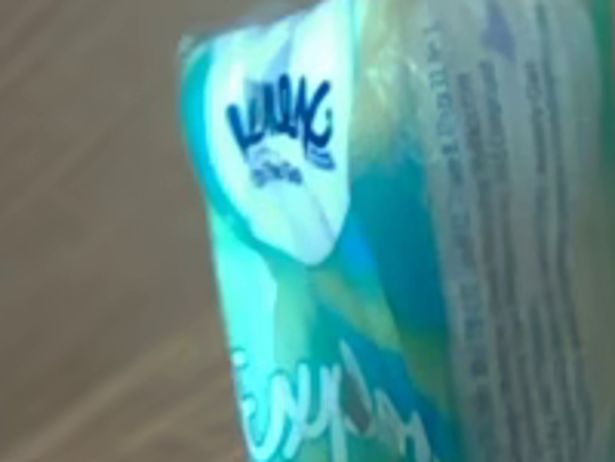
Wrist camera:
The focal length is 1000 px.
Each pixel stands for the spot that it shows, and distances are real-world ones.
The distance separating point <50, 232> and point <164, 383> is roughly 5.7 centimeters.
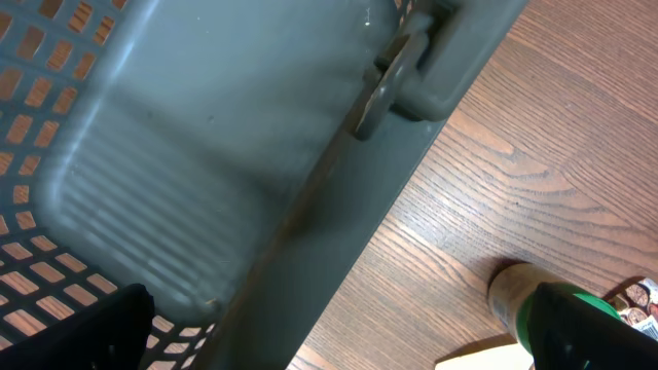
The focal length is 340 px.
The distance separating point <540, 157> and point <512, 312> is roughly 15.0 centimeters.
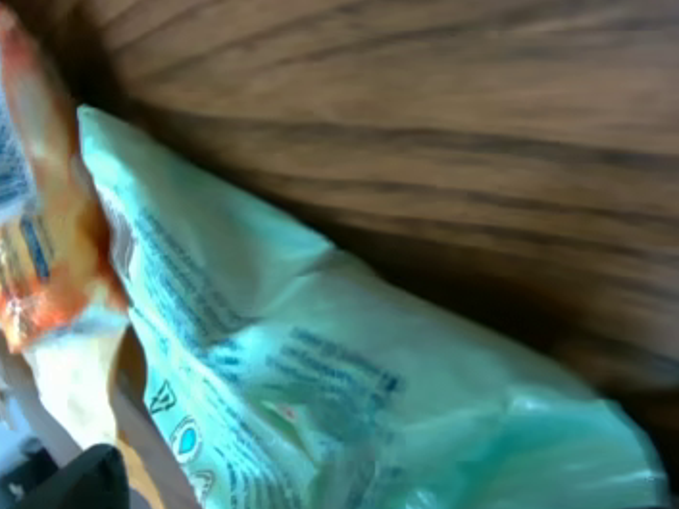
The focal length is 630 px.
The distance separating point <4, 112> and point <95, 152> is roughly 2.8 centimeters.
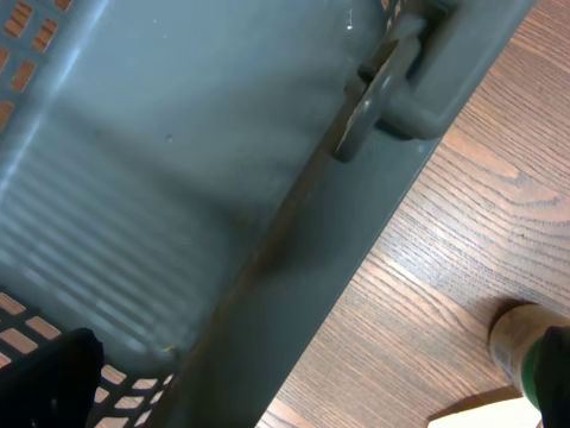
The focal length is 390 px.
The distance separating point <43, 192> and point <105, 164> is roughly 6.0 centimeters.
